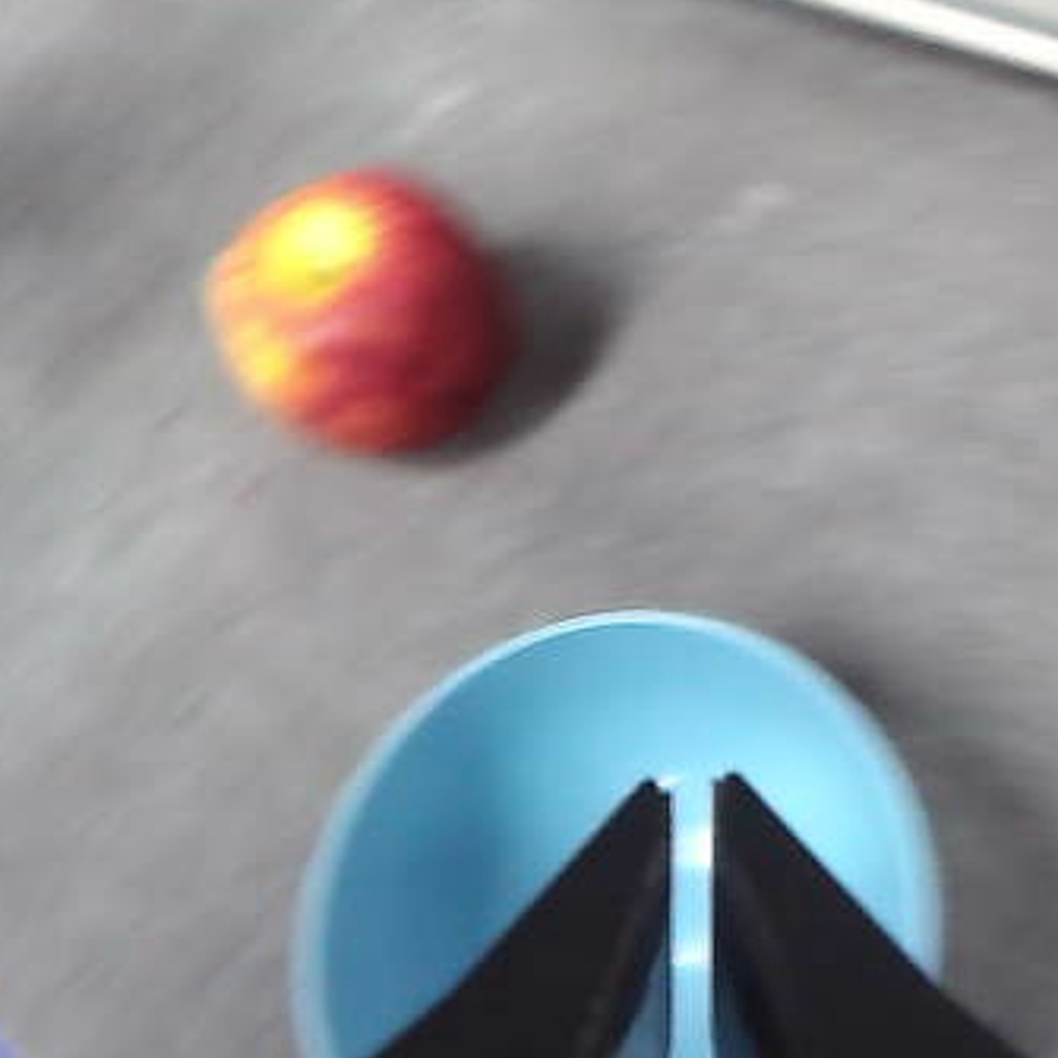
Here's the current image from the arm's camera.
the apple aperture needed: 0.069 m
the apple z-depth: 0.352 m
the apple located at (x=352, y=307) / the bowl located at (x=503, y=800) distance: 0.127 m
